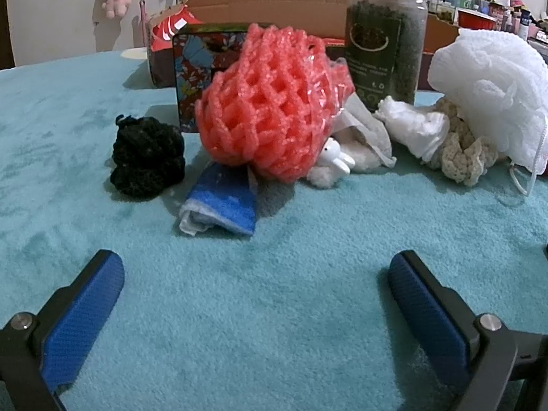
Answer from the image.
If arms enter from the left and right edges of the photo and the nearer arm always does the grasp, should the right arm take the black pom? -> no
Someone meant to say 'the right one' of the orange-red knitted ball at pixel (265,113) and the black pom, as the camera sees them, but said 'the left one' by mistake. Which did they intend, the black pom or the orange-red knitted ball? -> the orange-red knitted ball
